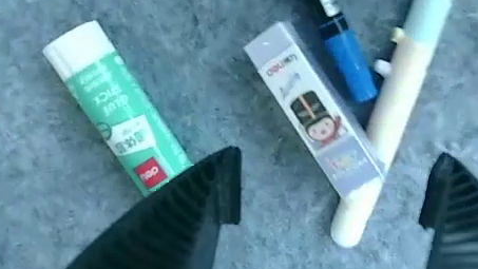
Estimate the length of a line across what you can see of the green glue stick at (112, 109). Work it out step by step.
Actual size ≈ 1.9 cm
Edge pixels: (92, 123), (142, 89)
Apparent size = √((142 - 92)² + (123 - 89)²) = 60 px
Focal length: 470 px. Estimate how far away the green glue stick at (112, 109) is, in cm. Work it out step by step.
Distance = focal length · actual size / apparent size = 470 · 1.9 / 60 = 14.9 cm
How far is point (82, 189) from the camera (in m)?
0.18
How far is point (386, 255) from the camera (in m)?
0.18
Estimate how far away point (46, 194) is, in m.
0.18
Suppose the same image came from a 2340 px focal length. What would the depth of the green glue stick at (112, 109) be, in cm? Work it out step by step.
Distance = focal length · actual size / apparent size = 2340 · 1.9 / 60 = 74.1 cm
